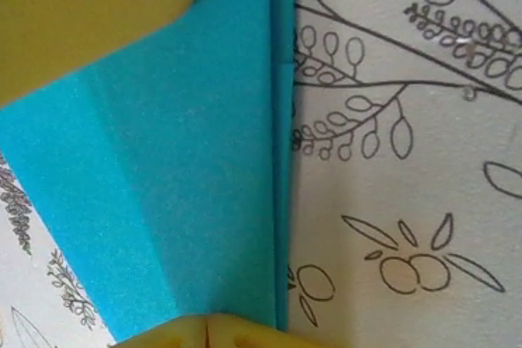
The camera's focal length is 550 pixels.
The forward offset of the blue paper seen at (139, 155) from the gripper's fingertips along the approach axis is 12 millimeters.
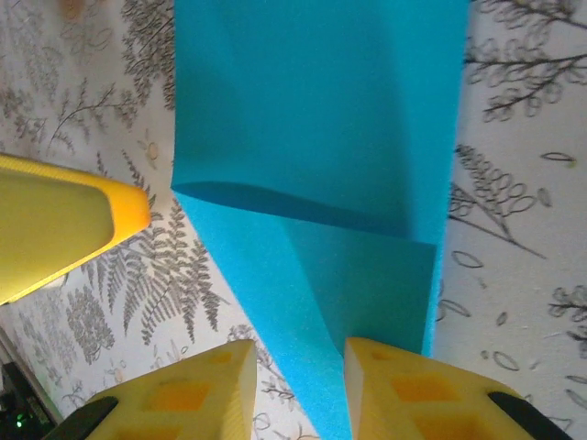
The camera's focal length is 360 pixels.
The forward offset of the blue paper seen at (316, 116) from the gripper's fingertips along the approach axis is 32 millimeters.
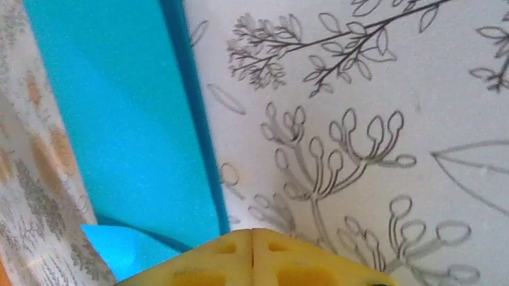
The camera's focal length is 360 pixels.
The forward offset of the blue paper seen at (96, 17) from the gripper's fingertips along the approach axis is 53 millimeters.
